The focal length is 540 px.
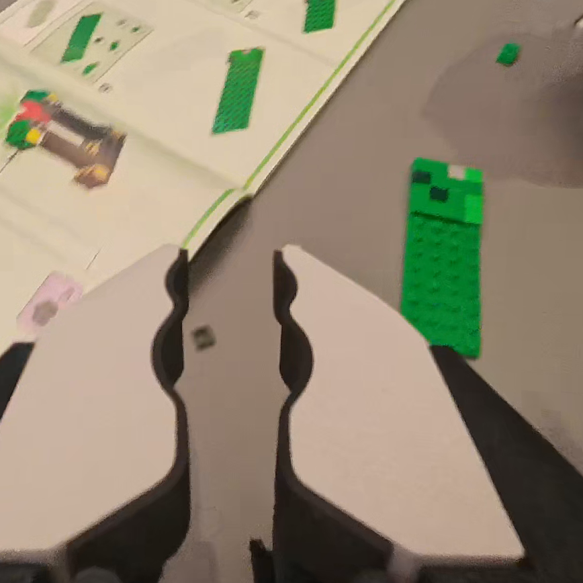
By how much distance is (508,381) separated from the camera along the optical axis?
228 millimetres

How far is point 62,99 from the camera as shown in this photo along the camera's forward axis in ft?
0.794

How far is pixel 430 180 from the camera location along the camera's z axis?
264mm

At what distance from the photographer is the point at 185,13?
0.986 feet

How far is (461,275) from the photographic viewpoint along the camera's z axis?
245mm

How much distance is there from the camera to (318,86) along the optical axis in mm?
288

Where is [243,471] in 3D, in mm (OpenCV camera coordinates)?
(-19, 64, 193)

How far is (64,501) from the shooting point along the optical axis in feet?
0.214

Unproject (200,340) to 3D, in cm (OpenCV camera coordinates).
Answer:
(-3.8, 1.9, 21.2)

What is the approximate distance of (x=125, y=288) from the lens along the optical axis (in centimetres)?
10.6

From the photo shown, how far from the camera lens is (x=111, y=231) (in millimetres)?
215

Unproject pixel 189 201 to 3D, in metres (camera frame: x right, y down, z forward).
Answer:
(-0.045, -0.038, 0.224)
